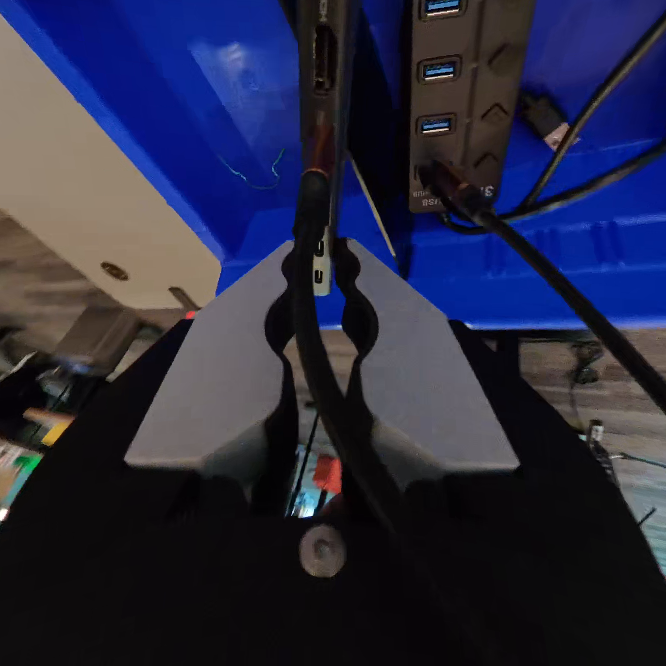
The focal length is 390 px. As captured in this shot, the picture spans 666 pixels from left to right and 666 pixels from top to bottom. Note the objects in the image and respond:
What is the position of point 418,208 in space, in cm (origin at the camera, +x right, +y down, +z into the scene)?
(4.4, -6.7, 19.8)

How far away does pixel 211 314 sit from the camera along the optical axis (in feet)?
0.311

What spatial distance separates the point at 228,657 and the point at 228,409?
0.036 m

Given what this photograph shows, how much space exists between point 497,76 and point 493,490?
0.161 m

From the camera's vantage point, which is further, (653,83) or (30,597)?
(653,83)

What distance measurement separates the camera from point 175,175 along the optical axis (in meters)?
0.238

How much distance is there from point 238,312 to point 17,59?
297 millimetres

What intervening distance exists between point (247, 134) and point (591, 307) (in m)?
0.221

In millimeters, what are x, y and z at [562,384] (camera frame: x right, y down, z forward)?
(1029, 205, 1847)

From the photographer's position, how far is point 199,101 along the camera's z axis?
22.9cm

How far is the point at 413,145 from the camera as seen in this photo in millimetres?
173

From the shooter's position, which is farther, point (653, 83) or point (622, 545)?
point (653, 83)

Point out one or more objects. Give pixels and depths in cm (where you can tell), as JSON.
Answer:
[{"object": "loose plug", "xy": [553, 126], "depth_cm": 18.6}, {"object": "black cable", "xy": [324, 371]}, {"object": "slim grey hub", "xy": [321, 78], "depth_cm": 7.9}, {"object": "wider black hub", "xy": [475, 18], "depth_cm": 13.5}]

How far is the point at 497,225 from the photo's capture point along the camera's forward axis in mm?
129

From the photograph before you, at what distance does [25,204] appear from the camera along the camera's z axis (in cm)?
38.1

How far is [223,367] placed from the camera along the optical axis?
0.082 meters

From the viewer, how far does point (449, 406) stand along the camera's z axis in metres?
0.077
